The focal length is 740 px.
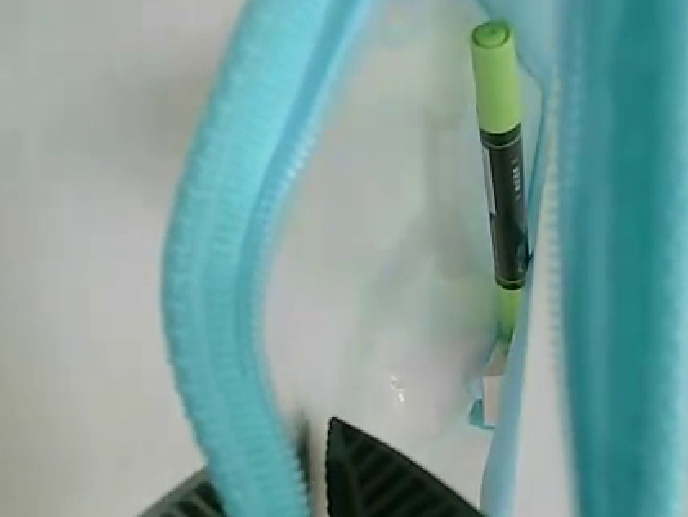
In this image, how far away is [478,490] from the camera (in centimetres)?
26.6

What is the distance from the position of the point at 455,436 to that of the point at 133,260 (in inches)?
5.46

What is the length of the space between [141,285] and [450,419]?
12.8cm

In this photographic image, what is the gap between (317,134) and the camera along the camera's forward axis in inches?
10.95

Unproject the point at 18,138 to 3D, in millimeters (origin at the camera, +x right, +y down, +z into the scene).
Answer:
(-122, -45, 281)

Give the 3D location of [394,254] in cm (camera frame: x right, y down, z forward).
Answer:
(1.9, -0.2, 27.8)

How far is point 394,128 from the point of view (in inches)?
10.90

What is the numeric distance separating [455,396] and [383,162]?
0.303ft

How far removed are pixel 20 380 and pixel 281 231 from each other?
116 mm

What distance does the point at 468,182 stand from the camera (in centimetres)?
27.8

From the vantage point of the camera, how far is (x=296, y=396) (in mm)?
282

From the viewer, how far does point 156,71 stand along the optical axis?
0.279 metres

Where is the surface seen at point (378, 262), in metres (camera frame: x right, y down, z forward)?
(0.013, 0.002, 0.279)

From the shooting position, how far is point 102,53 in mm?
279

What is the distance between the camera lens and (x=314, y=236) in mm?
279

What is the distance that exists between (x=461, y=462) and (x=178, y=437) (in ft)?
0.356

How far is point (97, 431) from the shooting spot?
0.284 m

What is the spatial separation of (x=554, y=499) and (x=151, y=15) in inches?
9.03
